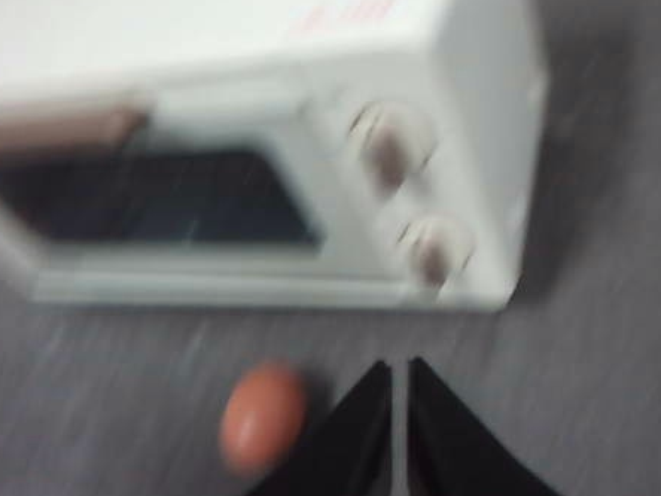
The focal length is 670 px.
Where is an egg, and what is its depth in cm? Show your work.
Pixel: (262, 417)
Endpoints: (228, 402), (296, 436)
Apparent span = √((296 − 228)² + (436 − 402)²) = 76 px
Physical span ≈ 4.1 cm
Depth = focal length × physical span ÷ apparent span = 670 × 4.1 ÷ 76 = 36.1 cm
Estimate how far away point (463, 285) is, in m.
0.363
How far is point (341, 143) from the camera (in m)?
0.304
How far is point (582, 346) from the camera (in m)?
0.369
